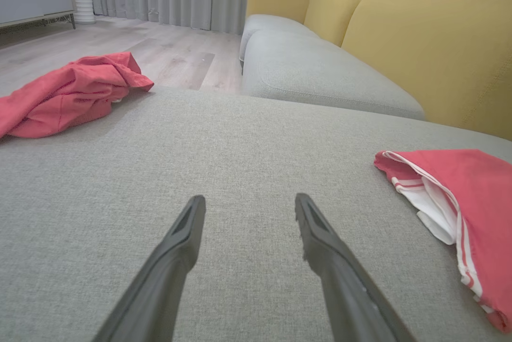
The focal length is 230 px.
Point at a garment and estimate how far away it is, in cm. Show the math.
Position in the image: (66, 99)
Edges: (33, 81), (53, 133)
Apparent size = sqrt((53 - 33)^2 + (133 - 81)^2) = 56 px
Physical size: about 6.7 cm
Depth = focal length * physical size / apparent size = 230 * 6.7 / 56 = 27.5 cm
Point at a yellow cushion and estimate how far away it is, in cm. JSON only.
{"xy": [462, 50], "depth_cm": 66.5}
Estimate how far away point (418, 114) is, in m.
0.728
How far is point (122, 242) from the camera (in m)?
0.183
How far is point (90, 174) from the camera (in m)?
0.231
